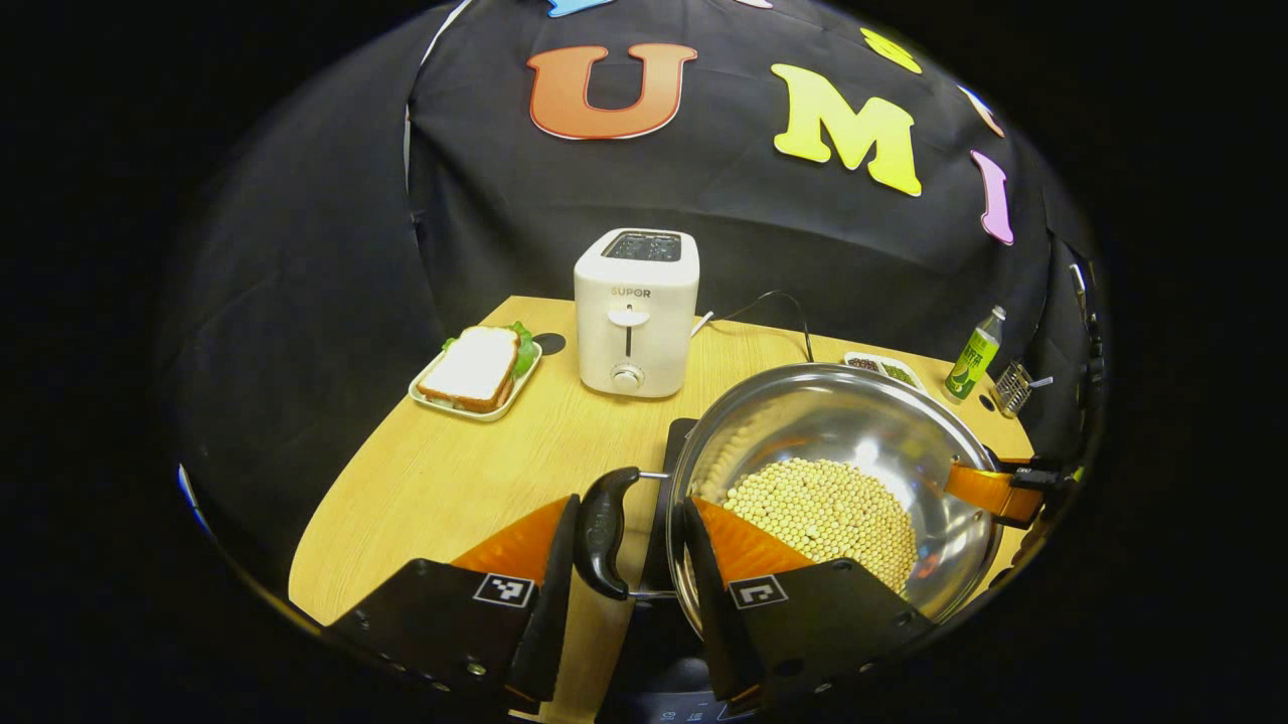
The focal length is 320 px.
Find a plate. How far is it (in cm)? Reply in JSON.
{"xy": [463, 413], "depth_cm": 27.2}
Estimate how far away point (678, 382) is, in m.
0.34
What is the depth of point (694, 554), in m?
0.10
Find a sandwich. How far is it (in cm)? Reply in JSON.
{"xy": [489, 355], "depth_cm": 31.3}
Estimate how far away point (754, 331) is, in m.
0.51
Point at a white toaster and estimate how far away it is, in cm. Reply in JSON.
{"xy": [637, 267], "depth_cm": 26.4}
